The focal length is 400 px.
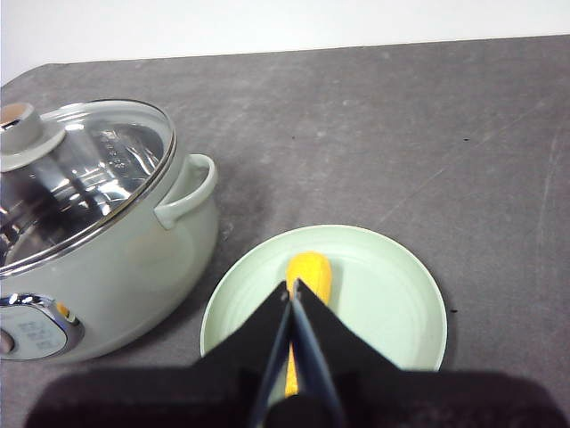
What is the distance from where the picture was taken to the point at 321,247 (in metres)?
0.40

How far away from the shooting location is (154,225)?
0.32m

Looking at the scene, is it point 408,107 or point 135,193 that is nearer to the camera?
point 135,193

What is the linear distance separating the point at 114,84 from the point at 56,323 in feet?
2.19

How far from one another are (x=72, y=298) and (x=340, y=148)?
0.35m

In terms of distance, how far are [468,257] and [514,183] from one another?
0.12 meters

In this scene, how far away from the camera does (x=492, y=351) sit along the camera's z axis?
1.005ft

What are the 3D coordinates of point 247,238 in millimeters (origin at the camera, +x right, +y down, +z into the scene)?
(-50, 28, 443)

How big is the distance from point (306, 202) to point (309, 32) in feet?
1.43

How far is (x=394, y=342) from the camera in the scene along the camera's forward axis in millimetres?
322

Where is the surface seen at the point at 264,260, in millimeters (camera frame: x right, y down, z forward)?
(-27, 47, 394)

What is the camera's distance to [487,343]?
311mm

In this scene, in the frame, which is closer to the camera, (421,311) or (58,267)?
(58,267)

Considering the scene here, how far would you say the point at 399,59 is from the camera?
26.56 inches

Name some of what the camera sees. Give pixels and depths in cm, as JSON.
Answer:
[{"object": "plate", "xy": [392, 304], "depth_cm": 34.4}, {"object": "corn", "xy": [309, 272], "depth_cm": 34.4}]

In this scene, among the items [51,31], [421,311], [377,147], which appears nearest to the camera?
[421,311]

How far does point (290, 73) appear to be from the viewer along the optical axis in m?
0.71

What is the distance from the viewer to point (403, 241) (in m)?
0.40
